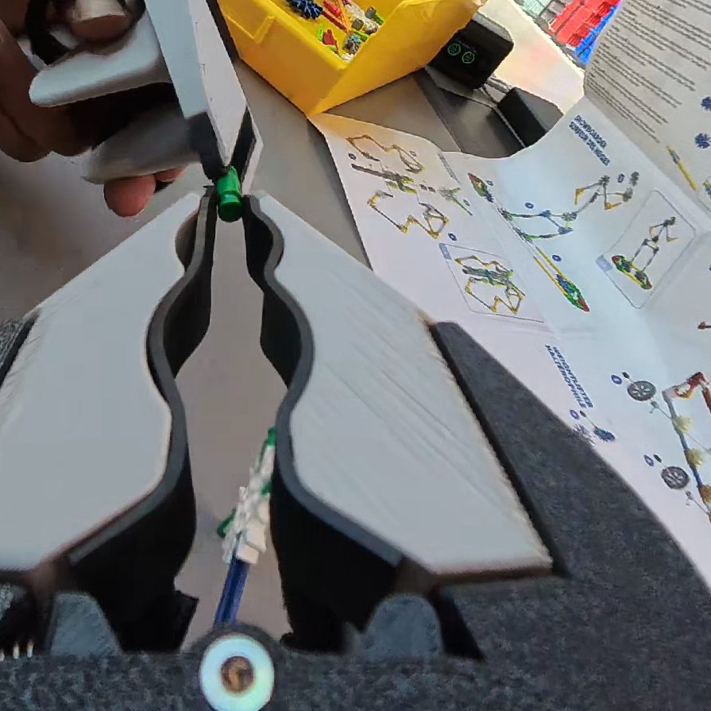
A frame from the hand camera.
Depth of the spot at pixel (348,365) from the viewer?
0.091 metres

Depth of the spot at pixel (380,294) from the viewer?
0.105 metres

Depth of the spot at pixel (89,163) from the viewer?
0.192 metres

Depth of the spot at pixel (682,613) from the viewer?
0.072 metres

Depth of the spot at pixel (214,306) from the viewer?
0.286 metres

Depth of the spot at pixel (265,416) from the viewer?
0.268 metres

